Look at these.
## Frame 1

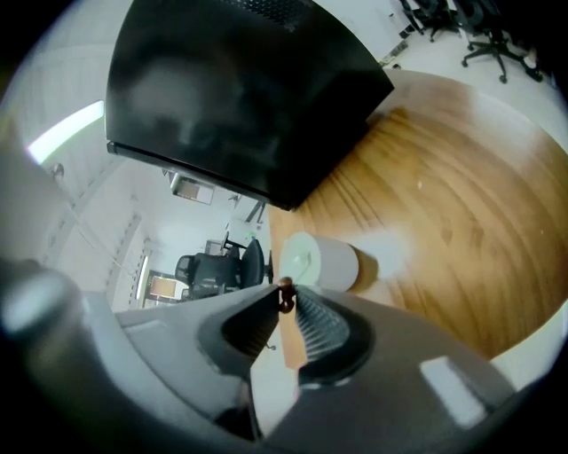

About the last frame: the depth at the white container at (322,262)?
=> 13.9 centimetres
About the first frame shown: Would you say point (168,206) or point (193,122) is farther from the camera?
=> point (168,206)
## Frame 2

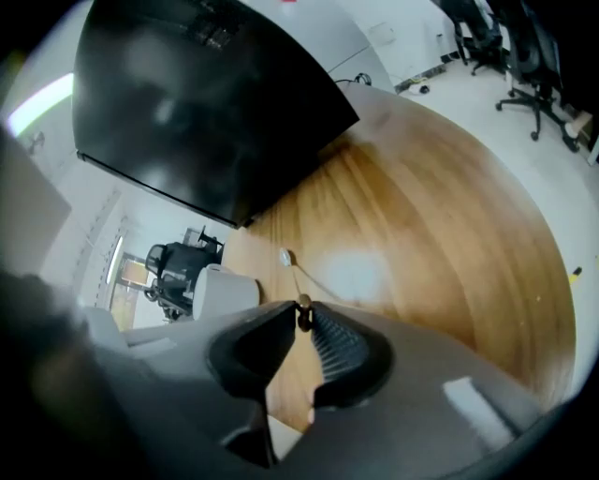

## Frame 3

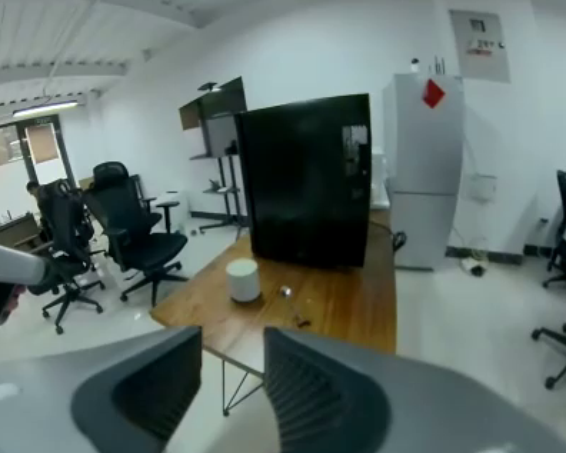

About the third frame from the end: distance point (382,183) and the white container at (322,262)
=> 15.8 centimetres
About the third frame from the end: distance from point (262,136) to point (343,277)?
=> 25.2 centimetres
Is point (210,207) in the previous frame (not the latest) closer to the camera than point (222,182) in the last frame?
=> yes
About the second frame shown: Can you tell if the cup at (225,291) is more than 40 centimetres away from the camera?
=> no
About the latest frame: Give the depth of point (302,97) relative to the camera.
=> 197.8 centimetres
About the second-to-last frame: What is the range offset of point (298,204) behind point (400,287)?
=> 13.6 centimetres
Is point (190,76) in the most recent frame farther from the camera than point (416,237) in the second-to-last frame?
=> yes
